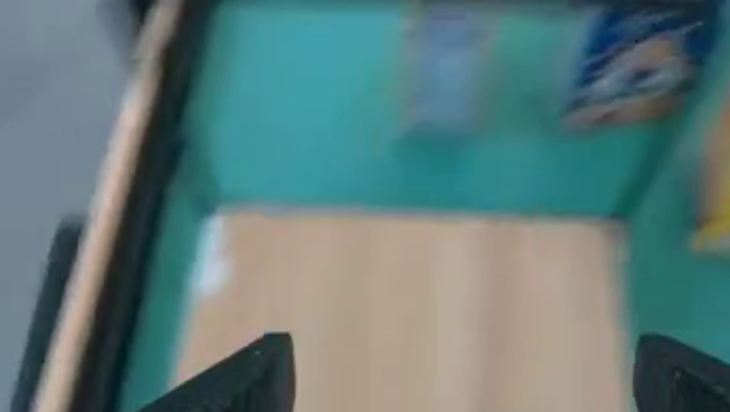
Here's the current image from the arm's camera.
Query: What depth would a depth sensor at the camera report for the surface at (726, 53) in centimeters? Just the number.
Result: 43.8
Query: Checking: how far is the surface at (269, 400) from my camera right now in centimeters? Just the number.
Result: 9.1
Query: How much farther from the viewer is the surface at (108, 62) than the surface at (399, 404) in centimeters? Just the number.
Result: 133.2
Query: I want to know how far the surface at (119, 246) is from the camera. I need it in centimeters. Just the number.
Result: 36.7
